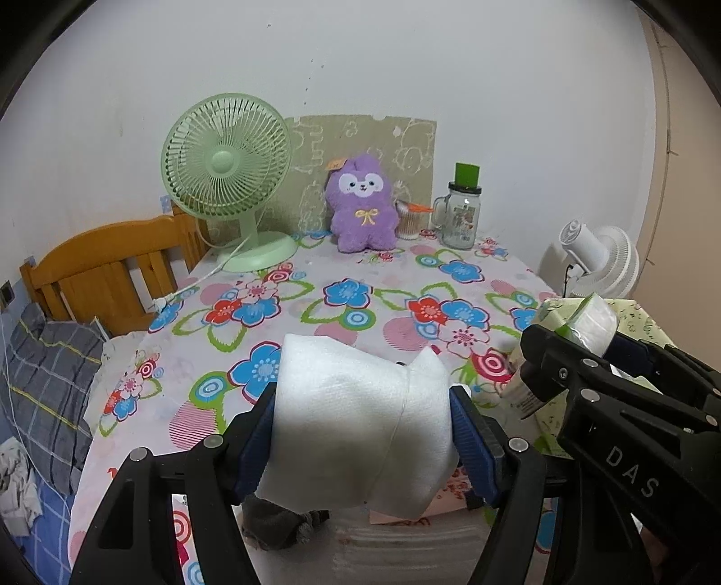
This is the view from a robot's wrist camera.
please estimate depth for the green fan @ (225, 179)
[cm] Leave out the unit. -> 34.6
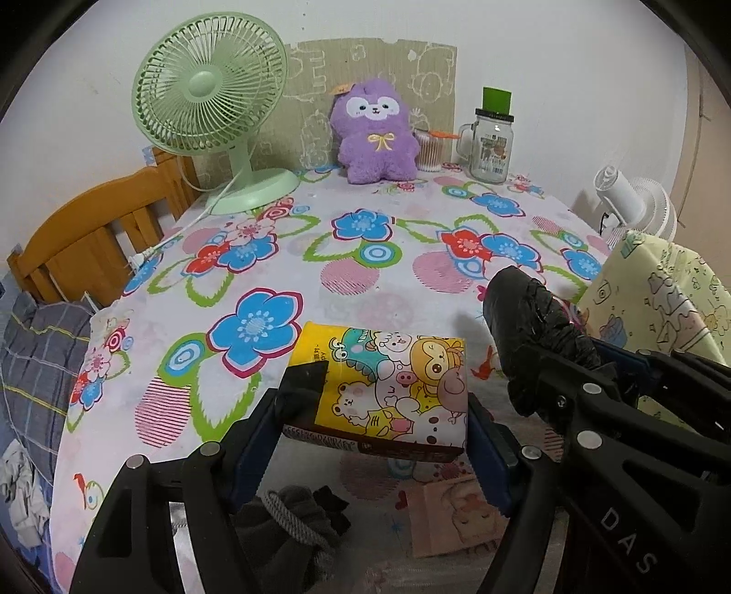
please estimate depth for the cotton-swab tub @ (429, 151)
[cm] Leave out the unit. -> 45.1
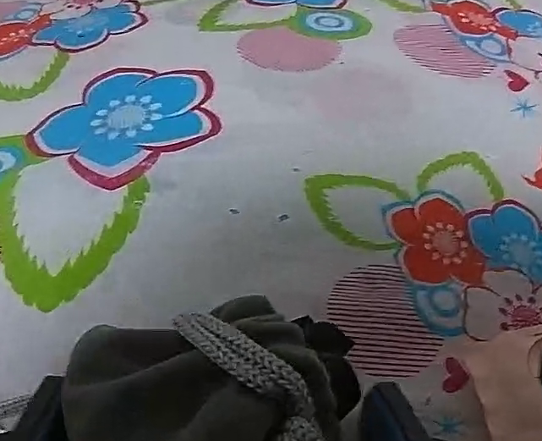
please estimate depth for the dark grey drawstring pouch @ (194, 421)
[cm] Leave out the unit. -> 8.6
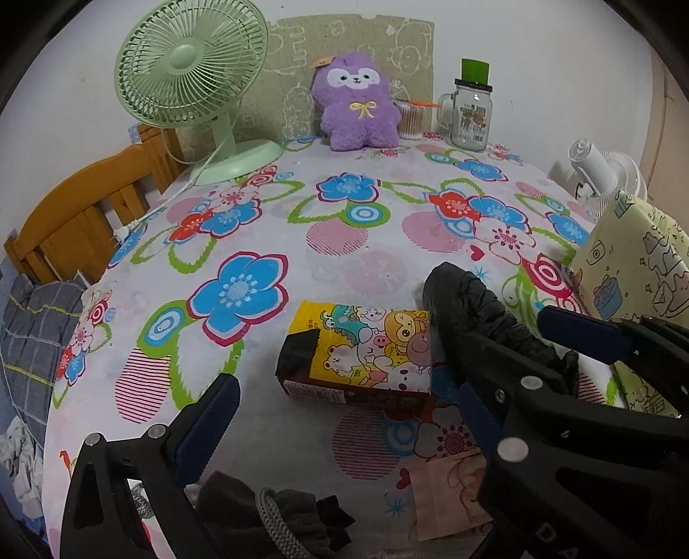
please estimate depth for the yellow cartoon-printed pack @ (359, 351)
[cm] Leave out the unit. -> 12.6
